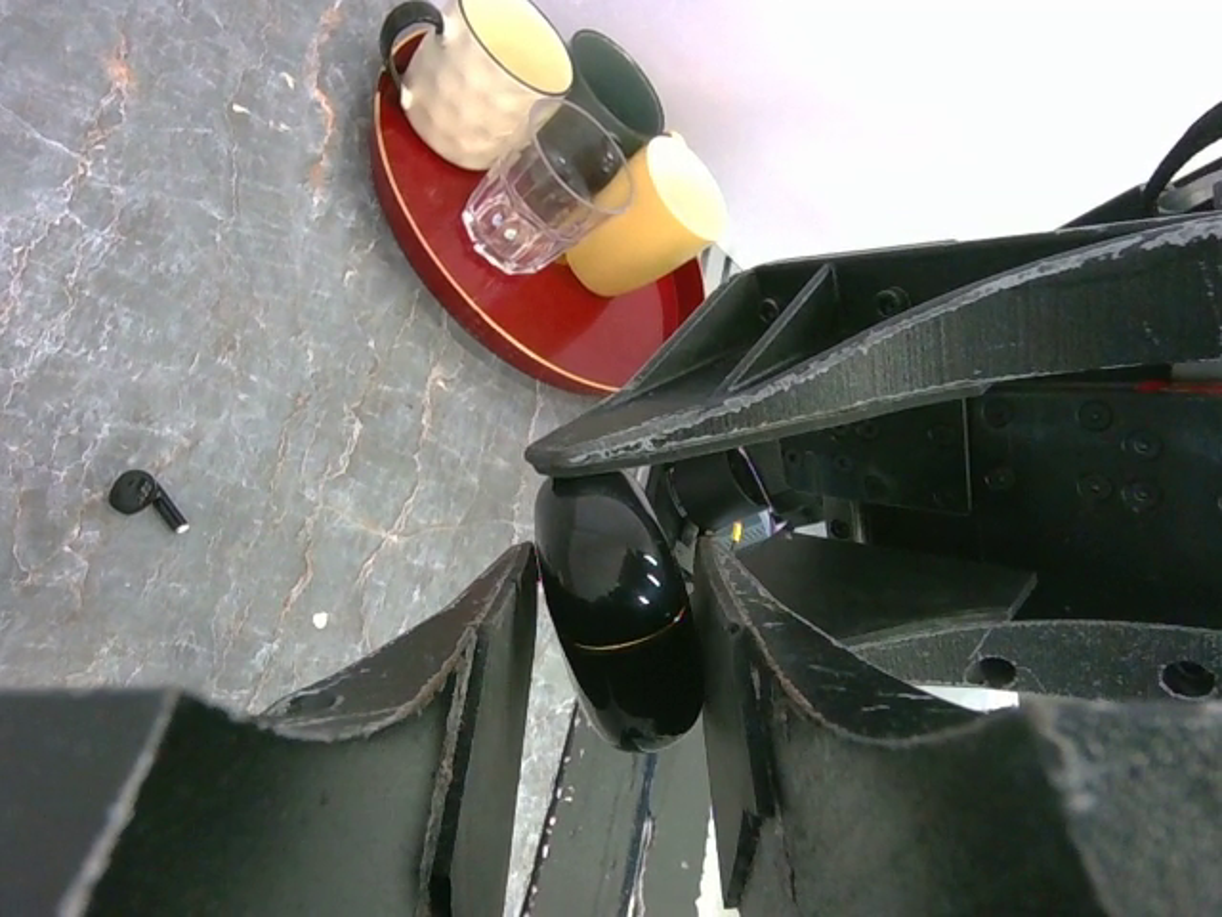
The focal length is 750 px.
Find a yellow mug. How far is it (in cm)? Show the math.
Pixel: (676, 218)
Endpoints: (587, 287), (705, 168)
Apparent size = √((705 − 587)² + (287 − 168)²) = 168 px
Physical size ≈ 12.0 cm
Depth = focal length × physical size ÷ apparent size = 750 × 12.0 ÷ 168 = 53.6 cm
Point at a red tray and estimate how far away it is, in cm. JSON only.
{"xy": [583, 342], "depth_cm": 54.2}
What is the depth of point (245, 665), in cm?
31.1
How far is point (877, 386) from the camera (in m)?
0.131
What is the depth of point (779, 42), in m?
0.595
